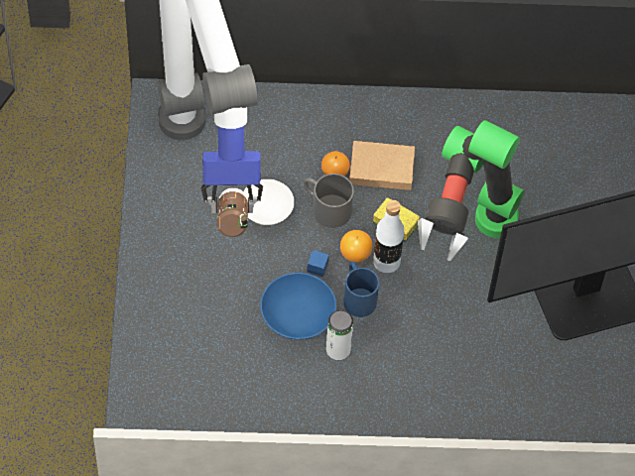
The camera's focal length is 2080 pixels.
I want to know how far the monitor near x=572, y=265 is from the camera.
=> about 441 cm
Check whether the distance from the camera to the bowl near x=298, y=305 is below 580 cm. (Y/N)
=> Y
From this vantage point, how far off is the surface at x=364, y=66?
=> about 488 cm
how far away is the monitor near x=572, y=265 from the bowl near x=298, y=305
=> about 61 cm
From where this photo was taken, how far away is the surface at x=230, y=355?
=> about 448 cm
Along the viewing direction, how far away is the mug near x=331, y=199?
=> about 469 cm
